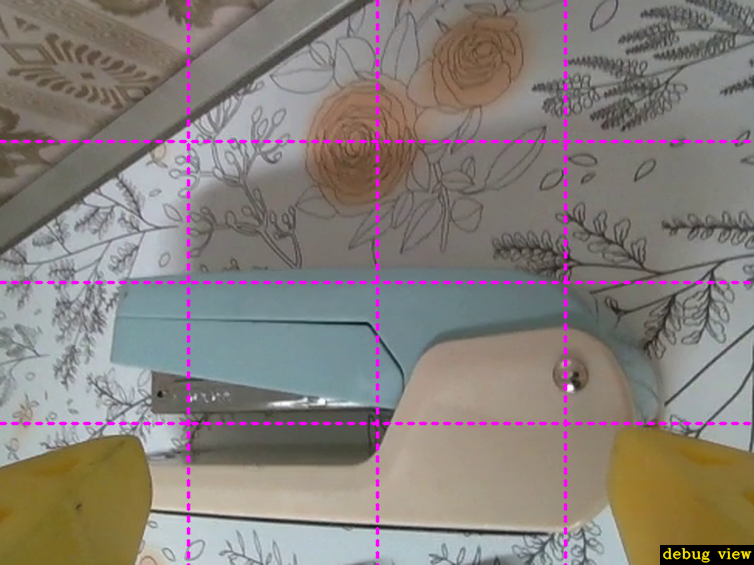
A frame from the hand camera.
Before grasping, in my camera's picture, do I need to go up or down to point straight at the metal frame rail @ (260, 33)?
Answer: up
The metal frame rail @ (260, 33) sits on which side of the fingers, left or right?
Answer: left
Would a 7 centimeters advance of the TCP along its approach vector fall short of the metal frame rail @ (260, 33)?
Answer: yep
